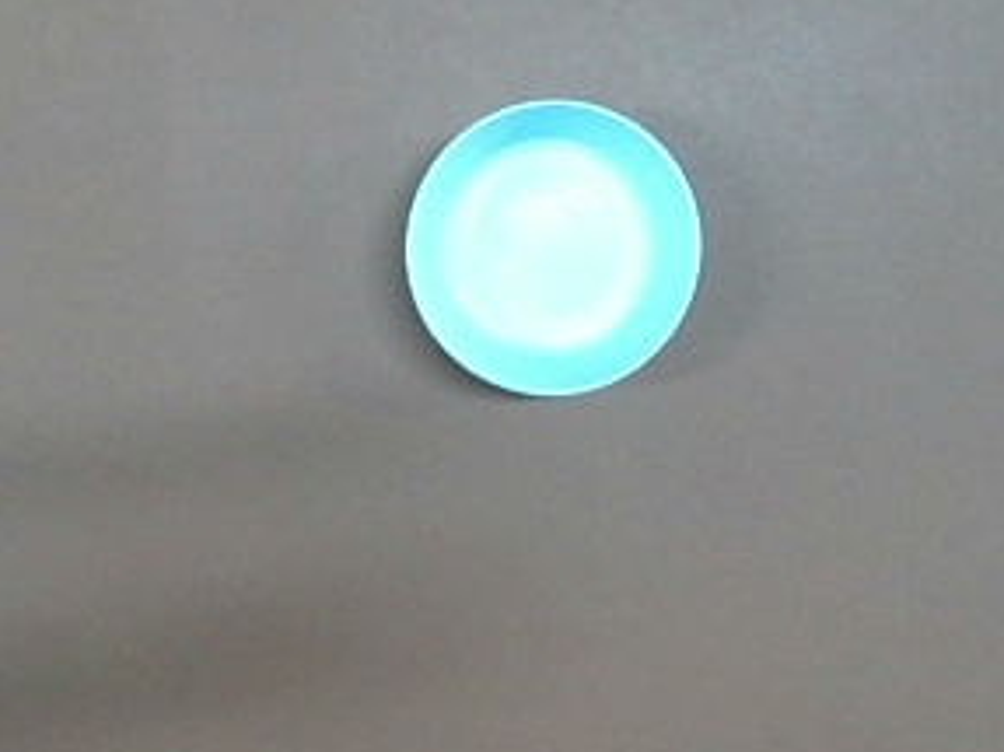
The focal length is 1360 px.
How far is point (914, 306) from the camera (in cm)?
59.3
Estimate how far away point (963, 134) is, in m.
0.581
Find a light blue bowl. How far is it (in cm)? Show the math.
Position in the image: (554, 215)
Edges: (407, 248), (701, 248)
Apparent size = 701 - 407 = 294 px
Real size ≈ 12.5 cm
Distance from the camera = focal length * real size / apparent size = 1360 * 12.5 / 294 = 57.8 cm
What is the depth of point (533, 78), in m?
0.586
